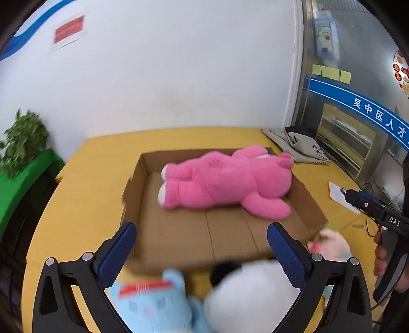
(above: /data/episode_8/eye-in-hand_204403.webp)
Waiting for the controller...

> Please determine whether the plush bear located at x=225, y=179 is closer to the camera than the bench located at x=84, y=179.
Yes.
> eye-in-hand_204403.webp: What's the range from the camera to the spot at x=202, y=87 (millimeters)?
745 millimetres.
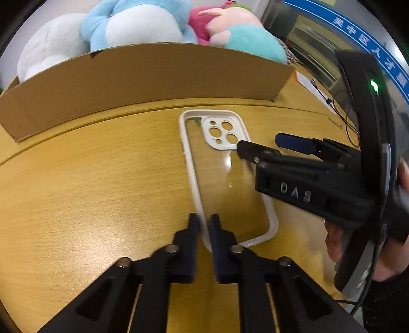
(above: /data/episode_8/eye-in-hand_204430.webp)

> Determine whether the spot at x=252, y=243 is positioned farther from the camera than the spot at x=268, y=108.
No.
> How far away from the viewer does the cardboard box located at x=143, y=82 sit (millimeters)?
138 millimetres.
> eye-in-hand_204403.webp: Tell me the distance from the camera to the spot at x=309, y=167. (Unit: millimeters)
609 millimetres.
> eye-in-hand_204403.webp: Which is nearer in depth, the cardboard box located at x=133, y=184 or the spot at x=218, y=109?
The cardboard box located at x=133, y=184.
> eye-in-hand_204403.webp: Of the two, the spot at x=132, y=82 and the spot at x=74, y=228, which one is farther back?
The spot at x=132, y=82.
